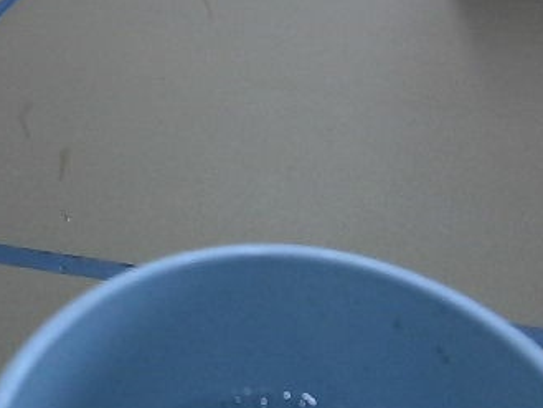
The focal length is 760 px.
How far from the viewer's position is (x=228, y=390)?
19.0cm

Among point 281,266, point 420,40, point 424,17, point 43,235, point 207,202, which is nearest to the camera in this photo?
point 281,266

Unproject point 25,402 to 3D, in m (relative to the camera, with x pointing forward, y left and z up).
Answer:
(0.158, 0.052, -0.042)

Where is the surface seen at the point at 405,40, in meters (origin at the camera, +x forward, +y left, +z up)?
(0.467, -0.079, 0.097)

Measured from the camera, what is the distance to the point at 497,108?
407 millimetres

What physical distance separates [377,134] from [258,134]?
2.26 inches

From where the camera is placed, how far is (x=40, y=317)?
0.812 ft

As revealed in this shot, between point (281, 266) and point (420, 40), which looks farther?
point (420, 40)

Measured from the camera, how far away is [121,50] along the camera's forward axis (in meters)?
0.42

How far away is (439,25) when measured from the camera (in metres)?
0.49

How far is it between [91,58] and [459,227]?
215 millimetres

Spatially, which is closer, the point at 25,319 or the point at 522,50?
the point at 25,319

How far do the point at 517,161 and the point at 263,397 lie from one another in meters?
0.22

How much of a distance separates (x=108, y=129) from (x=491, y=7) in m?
0.30

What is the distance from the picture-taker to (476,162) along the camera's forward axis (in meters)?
0.36

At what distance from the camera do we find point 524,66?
453 mm

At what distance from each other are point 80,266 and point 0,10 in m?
0.25

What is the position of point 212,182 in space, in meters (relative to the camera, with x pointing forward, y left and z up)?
(0.325, 0.025, 0.009)

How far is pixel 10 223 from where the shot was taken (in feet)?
0.94

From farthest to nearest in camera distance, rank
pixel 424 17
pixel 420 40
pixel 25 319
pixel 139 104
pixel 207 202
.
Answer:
pixel 424 17
pixel 420 40
pixel 139 104
pixel 207 202
pixel 25 319

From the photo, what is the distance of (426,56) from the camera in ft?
1.48

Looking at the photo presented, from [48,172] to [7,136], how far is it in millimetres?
36

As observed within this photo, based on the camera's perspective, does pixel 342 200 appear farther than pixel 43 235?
Yes
